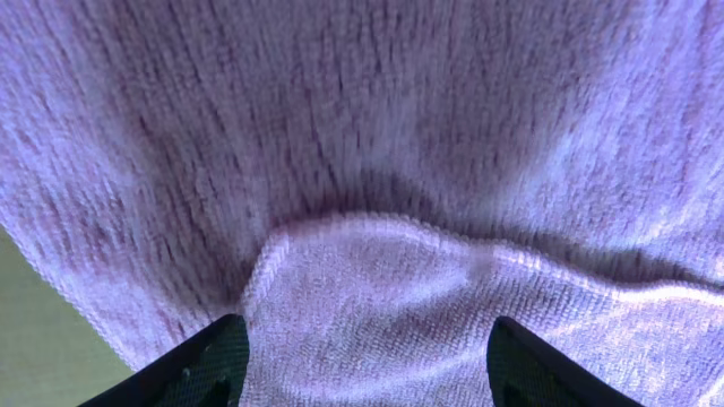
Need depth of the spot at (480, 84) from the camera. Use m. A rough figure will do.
0.08
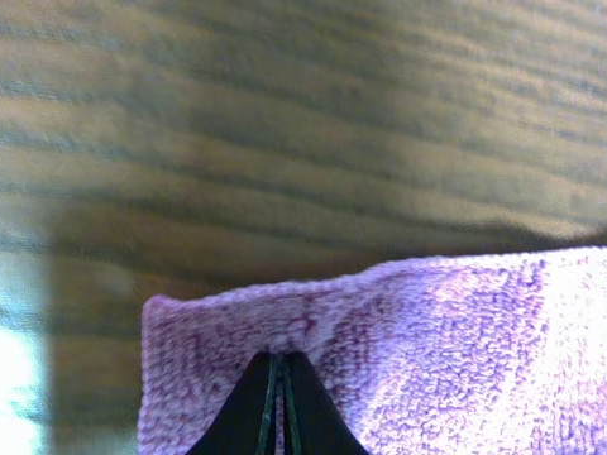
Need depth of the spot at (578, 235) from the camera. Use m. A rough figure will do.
0.13
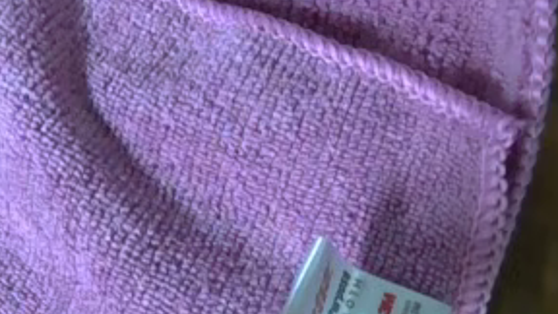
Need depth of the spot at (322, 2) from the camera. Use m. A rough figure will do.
0.13
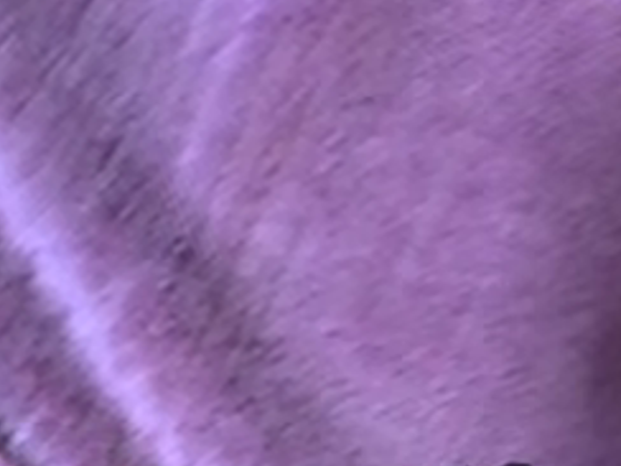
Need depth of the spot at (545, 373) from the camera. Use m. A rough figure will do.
0.13
